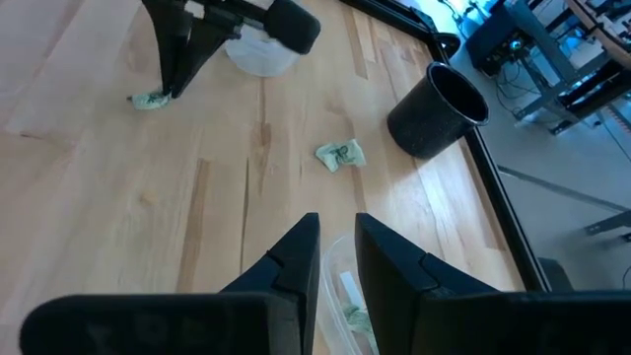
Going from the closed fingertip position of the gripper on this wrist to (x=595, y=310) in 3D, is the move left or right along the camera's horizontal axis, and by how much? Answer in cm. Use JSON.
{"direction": "right", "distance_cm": 2.2}

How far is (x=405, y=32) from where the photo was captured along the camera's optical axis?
64.3 centimetres

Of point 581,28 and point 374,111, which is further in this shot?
point 581,28

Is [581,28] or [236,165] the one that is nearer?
[236,165]

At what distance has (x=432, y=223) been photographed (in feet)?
1.24

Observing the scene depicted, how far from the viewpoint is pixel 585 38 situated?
2800 millimetres

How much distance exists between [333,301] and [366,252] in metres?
0.20

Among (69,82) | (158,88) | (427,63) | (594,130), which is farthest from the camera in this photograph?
(594,130)

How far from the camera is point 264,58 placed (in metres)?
0.37

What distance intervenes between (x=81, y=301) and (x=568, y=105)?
420.6cm

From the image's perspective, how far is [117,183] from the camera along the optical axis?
0.24 metres

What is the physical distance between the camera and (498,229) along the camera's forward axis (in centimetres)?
43.5

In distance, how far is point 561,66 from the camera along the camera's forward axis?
9.163 feet

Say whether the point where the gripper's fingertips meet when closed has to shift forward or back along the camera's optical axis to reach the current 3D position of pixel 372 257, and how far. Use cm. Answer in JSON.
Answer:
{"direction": "back", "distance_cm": 2.4}

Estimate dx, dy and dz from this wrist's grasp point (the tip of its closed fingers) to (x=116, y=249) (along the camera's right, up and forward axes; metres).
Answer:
(-0.143, -0.031, 0.106)

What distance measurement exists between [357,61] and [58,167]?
0.41 m

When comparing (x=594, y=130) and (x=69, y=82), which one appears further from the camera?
(x=594, y=130)

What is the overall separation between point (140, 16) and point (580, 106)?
13.422 feet

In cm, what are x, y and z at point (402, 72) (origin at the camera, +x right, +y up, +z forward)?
(15.1, 17.6, 54.6)

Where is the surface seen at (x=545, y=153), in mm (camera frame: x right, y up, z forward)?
(2153, 211, 2955)

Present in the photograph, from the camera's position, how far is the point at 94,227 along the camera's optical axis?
216 mm

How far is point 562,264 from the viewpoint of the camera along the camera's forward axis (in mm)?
2081

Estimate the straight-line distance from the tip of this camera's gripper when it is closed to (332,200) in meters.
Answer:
0.22

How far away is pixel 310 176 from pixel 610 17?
12.713 feet

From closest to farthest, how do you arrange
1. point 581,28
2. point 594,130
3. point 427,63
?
1. point 427,63
2. point 581,28
3. point 594,130

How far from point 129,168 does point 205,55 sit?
10.7 centimetres

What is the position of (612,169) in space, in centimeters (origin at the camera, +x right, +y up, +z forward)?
(331.2, 7.6, 352.4)
